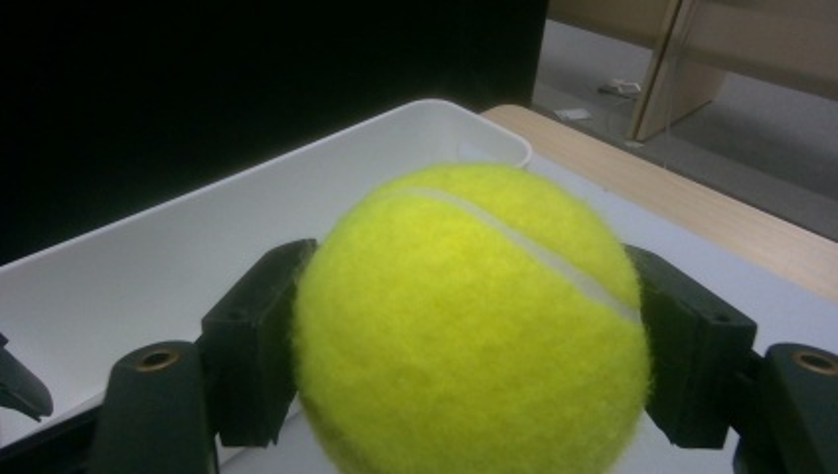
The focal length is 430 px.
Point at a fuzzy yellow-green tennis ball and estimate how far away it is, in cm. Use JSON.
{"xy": [473, 358], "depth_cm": 6.3}
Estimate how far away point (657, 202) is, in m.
0.383
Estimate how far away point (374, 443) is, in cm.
6.8
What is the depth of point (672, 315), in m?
0.075
